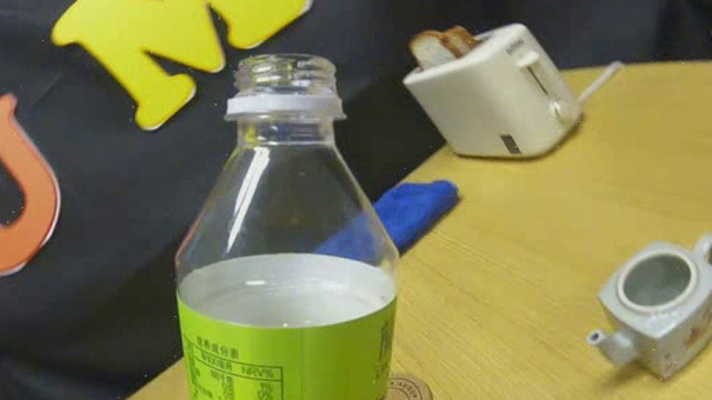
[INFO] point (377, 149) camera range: 690 mm.
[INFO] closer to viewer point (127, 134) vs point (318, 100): Point (318, 100).
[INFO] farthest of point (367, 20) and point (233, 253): Point (367, 20).
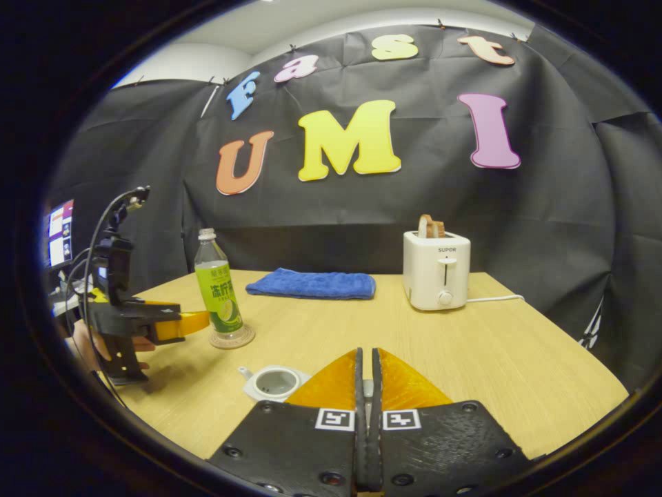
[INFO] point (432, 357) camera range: 255 mm.
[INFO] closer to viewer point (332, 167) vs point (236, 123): Point (332, 167).
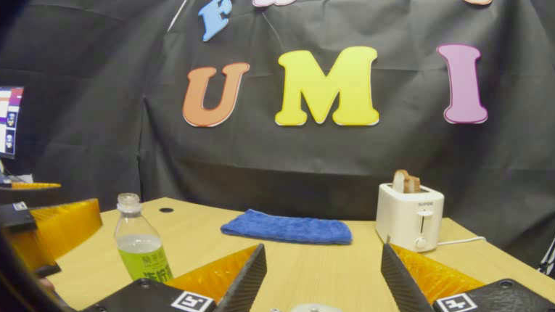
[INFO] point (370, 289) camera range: 327 mm.
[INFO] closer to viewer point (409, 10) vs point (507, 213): Point (507, 213).
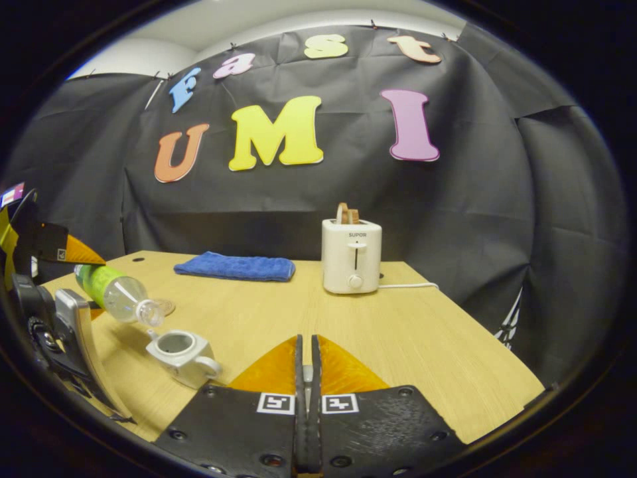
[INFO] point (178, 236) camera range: 757 mm.
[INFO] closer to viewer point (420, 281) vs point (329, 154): Point (420, 281).
